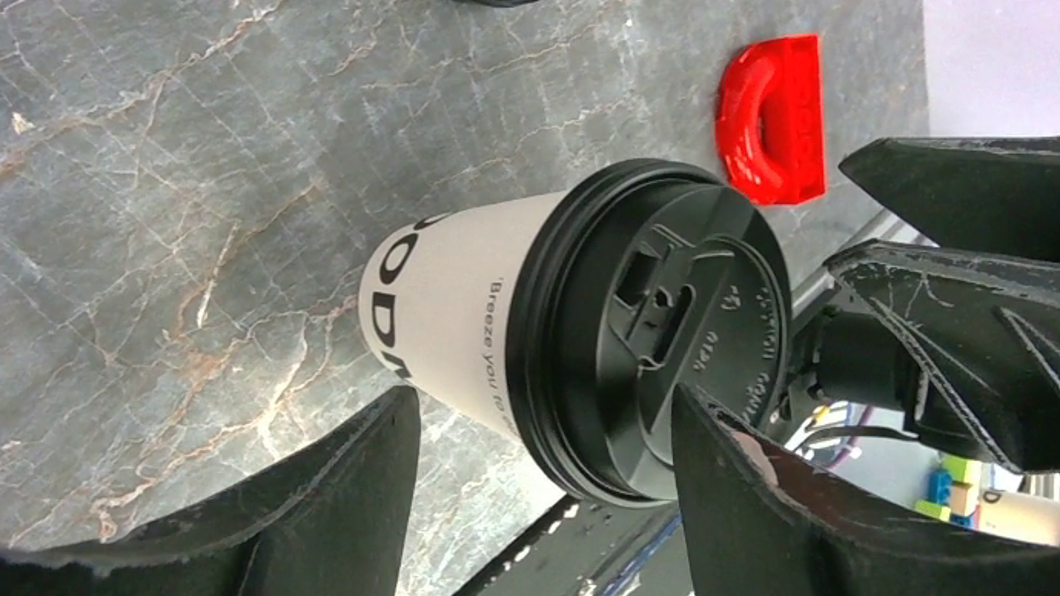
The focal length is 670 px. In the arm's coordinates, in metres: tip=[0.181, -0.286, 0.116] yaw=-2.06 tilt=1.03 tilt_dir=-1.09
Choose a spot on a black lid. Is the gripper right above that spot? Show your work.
Black lid: pixel (652, 304)
Where the gripper would land: (542, 401)
Offset right in the picture ≈ 0.021 m
Offset up in the picture ≈ 0.022 m
Picture right, in the arm's axes = (cos(yaw), sin(yaw)) = (cos(-2.06), sin(-2.06)) = (-0.470, -0.883)
Picture up, in the arm's axes = (-sin(yaw), cos(yaw)) = (0.883, -0.470)
Move = offset right × picture right + offset up × picture up = 0.021 × (-0.470, -0.883) + 0.022 × (0.883, -0.470) = (0.010, -0.029) m
Goal = tip + move = (0.181, -0.286) + (0.010, -0.029) = (0.191, -0.315) m
Distance to move = √(0.010² + (-0.029)²) = 0.031 m
Lined up (within 0.02 m)? 0.031 ≥ 0.02, so no
